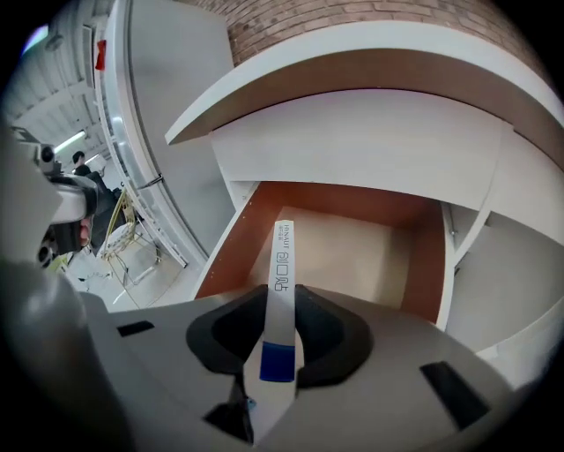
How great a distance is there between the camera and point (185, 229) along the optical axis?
437 mm

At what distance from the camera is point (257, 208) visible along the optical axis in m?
0.243

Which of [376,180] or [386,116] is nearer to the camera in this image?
[386,116]

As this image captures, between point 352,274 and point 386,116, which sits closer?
point 386,116

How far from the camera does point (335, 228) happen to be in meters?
0.244

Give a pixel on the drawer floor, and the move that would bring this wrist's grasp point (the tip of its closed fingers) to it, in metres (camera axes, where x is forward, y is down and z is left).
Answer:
(352, 252), offset (0.106, -0.004, -0.127)

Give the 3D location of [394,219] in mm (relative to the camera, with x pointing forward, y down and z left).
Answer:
(190, -9, -190)

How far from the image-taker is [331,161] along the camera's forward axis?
10.8cm

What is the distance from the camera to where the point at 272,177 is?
153mm

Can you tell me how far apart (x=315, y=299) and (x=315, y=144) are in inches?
4.80

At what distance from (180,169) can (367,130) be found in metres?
0.537

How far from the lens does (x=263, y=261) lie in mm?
265

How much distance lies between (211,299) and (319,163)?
13.6 centimetres

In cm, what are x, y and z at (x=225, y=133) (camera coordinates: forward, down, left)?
(14.3, -11.5, 7.4)

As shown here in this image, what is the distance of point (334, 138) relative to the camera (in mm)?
94

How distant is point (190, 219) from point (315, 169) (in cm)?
51.1

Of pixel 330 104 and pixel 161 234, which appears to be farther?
pixel 161 234

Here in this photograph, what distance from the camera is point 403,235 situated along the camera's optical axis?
7.40 inches
